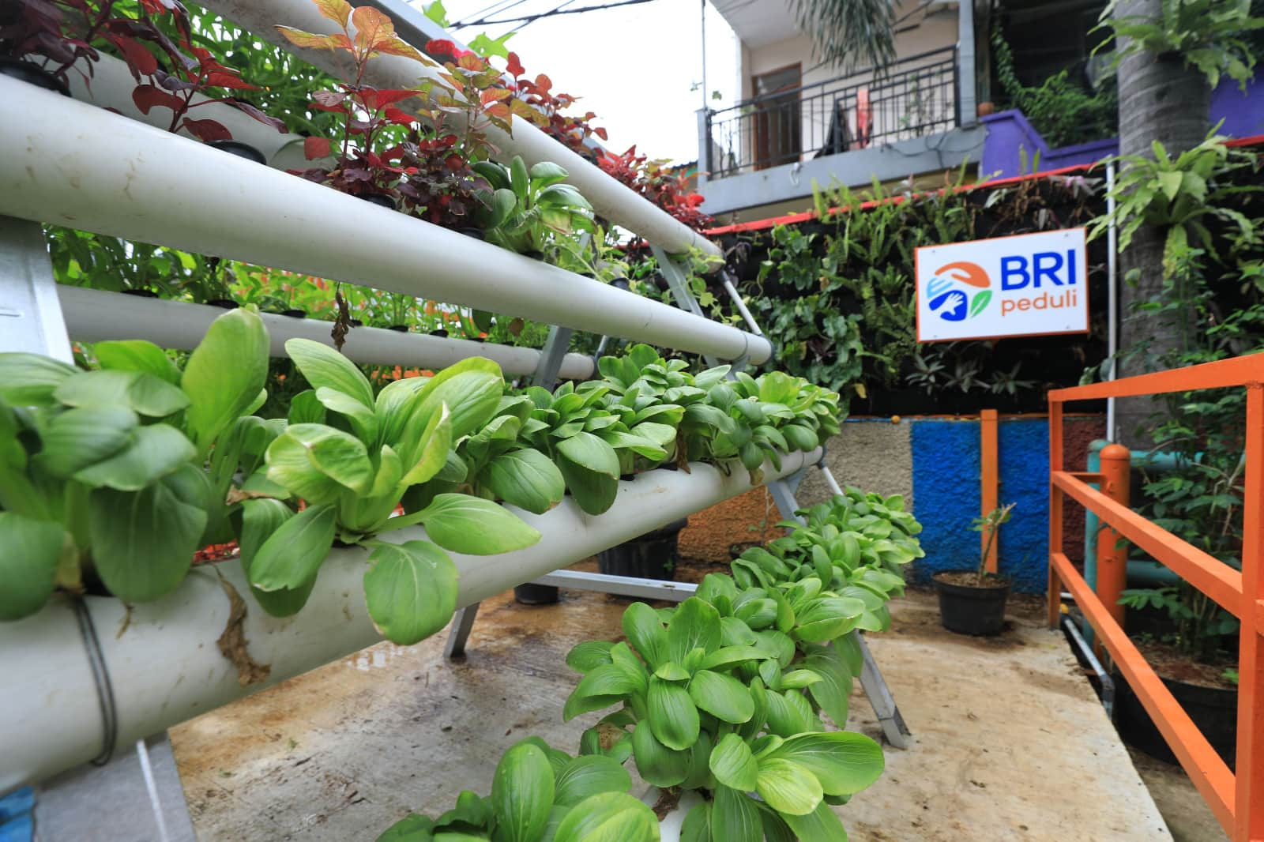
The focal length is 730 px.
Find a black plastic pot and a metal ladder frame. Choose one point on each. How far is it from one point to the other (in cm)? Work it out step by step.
Black plastic pot: pixel (1194, 703), depth ≈ 194.3 cm
Metal ladder frame: pixel (686, 591), depth ≈ 174.2 cm
Offset across the image ≈ 141.4 cm
Depth offset = 194.3 − 174.2 = 20.1 cm
Straight-line distance = √(offset across the image² + depth offset²) = √(141.4² + 20.1²) = 142.8 cm
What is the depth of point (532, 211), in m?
1.11
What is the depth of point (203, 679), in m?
0.61
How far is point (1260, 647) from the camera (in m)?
1.08
